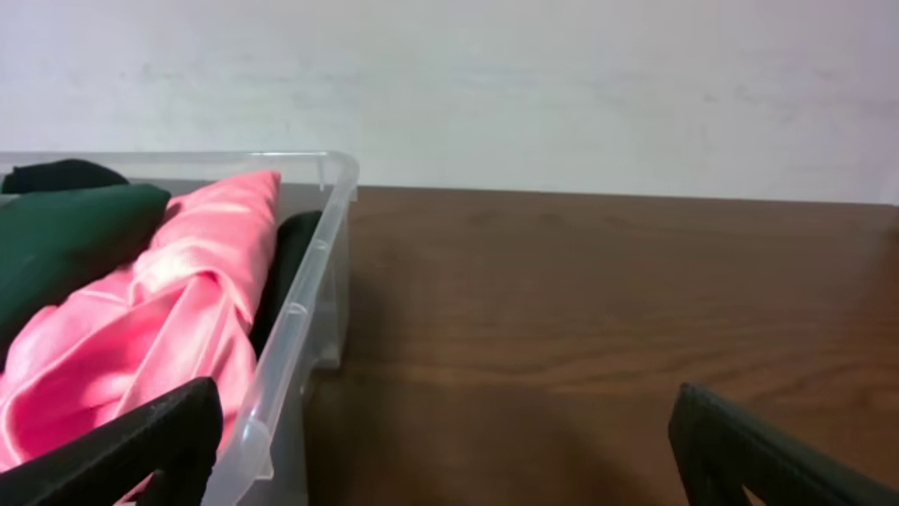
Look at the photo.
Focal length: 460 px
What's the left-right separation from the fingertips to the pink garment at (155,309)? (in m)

0.116 m to the left

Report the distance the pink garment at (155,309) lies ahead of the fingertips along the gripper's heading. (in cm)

8.2 cm

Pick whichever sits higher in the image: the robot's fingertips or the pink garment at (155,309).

the pink garment at (155,309)

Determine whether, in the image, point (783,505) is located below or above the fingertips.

below

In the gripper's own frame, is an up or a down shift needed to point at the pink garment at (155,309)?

down

